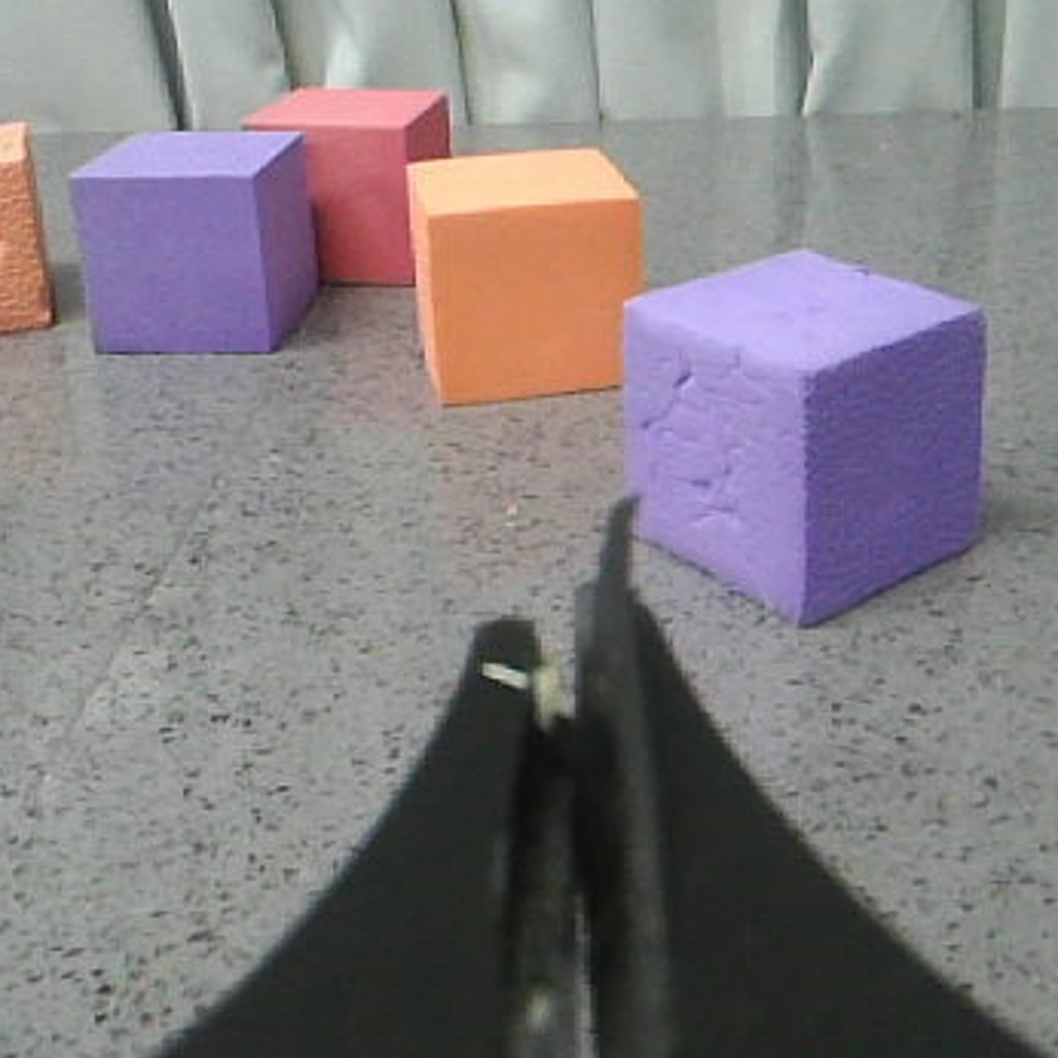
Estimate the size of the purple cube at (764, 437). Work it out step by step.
Physical size ≈ 7.9 cm
Edges: (625, 437), (980, 437)
Size in the image = 980 - 625 = 355 px
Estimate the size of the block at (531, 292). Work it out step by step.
Physical size ≈ 7.4 cm
Edges: (522, 155), (538, 393)
Size in the image = √((538 - 522)² + (393 - 155)²) = 239 px
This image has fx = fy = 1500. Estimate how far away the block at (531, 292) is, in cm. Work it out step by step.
Distance = focal length × physical size / size in the image = 1500 × 7.4 / 239 = 46.4 cm
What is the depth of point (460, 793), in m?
0.086
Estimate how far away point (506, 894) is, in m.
0.078
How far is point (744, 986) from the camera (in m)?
0.068
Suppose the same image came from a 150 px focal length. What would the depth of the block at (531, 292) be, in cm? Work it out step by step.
Distance = focal length × physical size / size in the image = 150 × 7.4 / 239 = 4.6 cm
